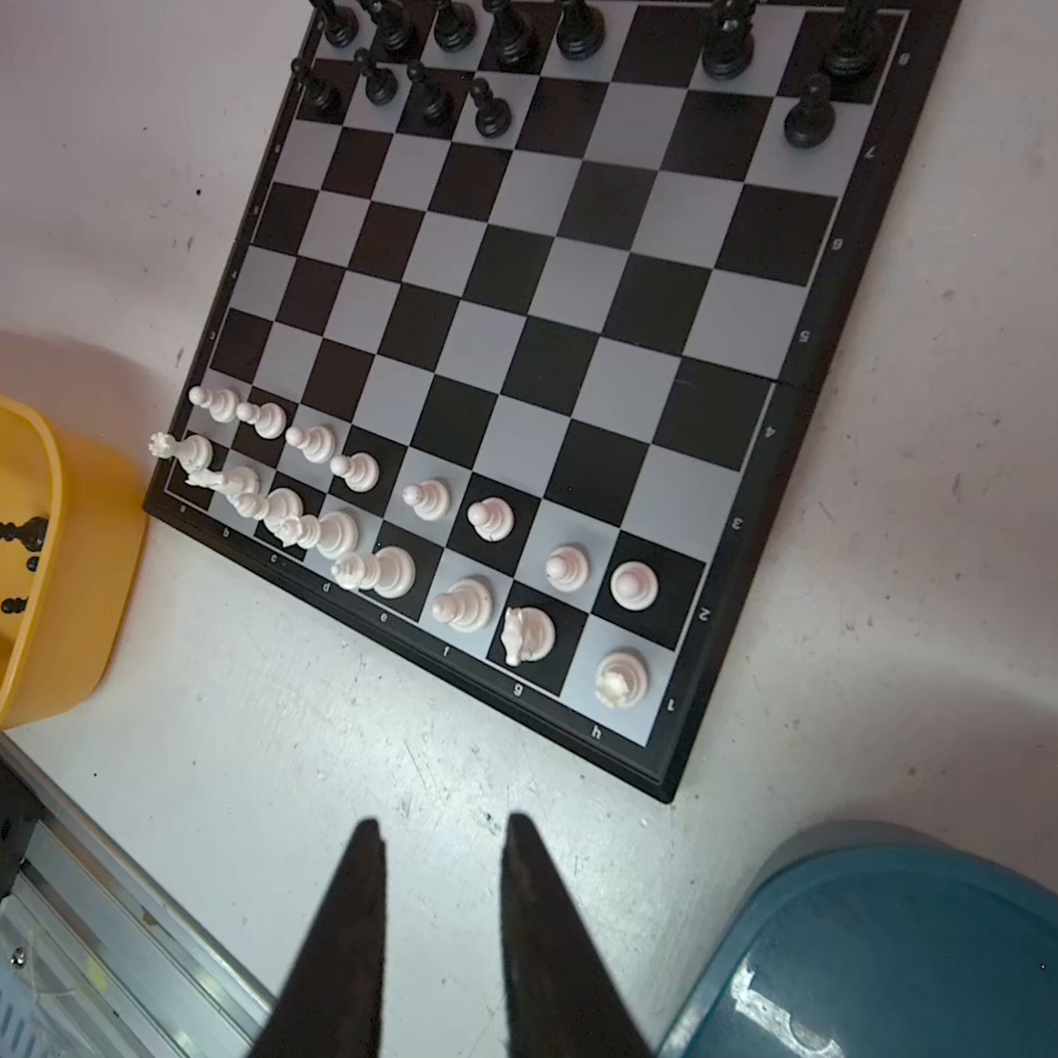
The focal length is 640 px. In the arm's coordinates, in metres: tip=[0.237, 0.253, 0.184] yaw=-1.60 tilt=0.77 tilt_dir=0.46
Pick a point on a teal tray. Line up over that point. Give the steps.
Teal tray: at (943, 956)
Where the gripper would land: (605, 712)
Offset right in the picture ≈ 0.096 m
Offset up in the picture ≈ -0.064 m
Picture right, in the arm's axes = (cos(yaw), sin(yaw)) = (cos(-1.60), sin(-1.60)) = (-0.029, -1.000)
Picture up, in the arm's axes = (-sin(yaw), cos(yaw)) = (1.000, -0.029)
Move = offset right × picture right + offset up × picture up = 0.096 × (-0.029, -1.000) + (-0.064) × (1.000, -0.029) = (-0.067, -0.094) m
New position = tip + move = (0.237, 0.253) + (-0.067, -0.094) = (0.170, 0.159) m
Length of the move = √((-0.067)² + (-0.094)²) = 0.115 m
Lined up already (within 0.02 m)? 0.115 ≥ 0.02, so no
